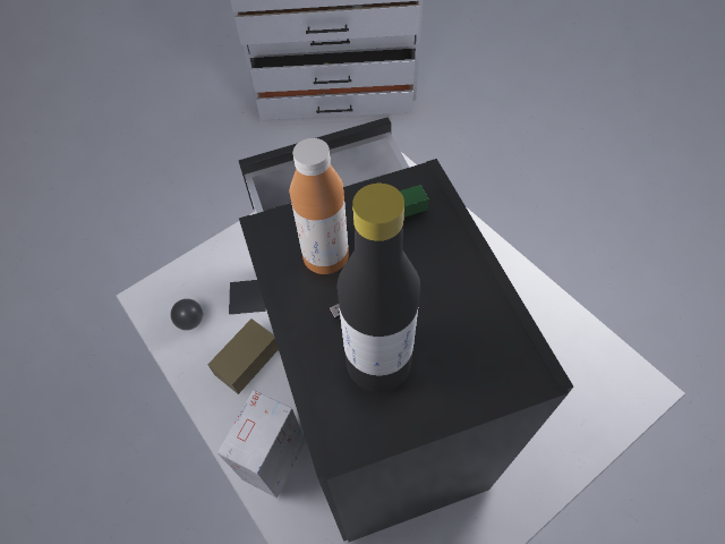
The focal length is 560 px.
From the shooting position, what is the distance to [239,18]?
6.824 feet

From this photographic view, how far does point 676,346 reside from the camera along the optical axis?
1934 mm

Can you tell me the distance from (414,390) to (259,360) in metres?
0.493

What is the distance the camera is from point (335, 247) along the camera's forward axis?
540mm

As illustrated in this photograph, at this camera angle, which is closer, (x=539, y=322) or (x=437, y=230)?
(x=437, y=230)

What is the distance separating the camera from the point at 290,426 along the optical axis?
782 millimetres

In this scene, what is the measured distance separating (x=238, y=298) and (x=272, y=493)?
366 mm

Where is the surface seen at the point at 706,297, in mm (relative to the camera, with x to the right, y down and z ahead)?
(1197, 89, 2029)

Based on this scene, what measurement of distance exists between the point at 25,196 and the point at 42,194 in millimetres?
75

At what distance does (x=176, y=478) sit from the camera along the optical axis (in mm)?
1725

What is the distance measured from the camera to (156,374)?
6.274 ft

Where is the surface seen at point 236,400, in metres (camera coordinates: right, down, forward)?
(-0.214, 0.218, 0.937)

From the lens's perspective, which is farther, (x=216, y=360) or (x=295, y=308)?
(x=216, y=360)

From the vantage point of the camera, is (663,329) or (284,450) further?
(663,329)

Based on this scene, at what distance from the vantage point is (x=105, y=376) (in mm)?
1911

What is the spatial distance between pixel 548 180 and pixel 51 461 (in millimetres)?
2103

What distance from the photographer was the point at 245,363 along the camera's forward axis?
92.1cm
